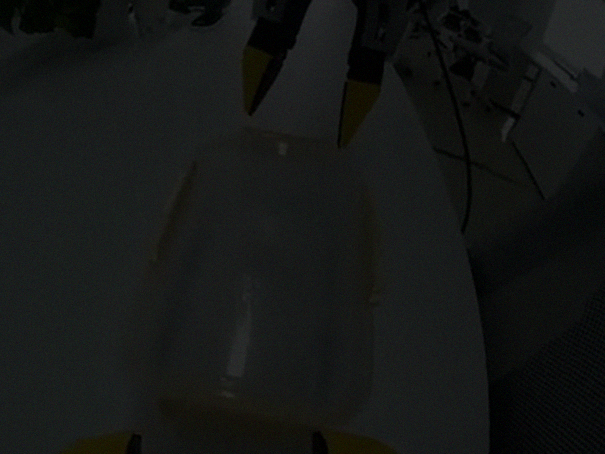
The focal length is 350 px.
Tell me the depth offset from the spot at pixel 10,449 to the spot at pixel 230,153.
21.1 cm
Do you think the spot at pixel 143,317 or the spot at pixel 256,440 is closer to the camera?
The spot at pixel 256,440
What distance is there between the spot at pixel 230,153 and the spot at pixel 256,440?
25.3 cm
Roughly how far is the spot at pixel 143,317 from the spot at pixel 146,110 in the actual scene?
26.2 cm
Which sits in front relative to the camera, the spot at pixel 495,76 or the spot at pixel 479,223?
The spot at pixel 479,223
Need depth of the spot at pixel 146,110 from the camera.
35.8 cm
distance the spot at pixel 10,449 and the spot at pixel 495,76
373.0 cm
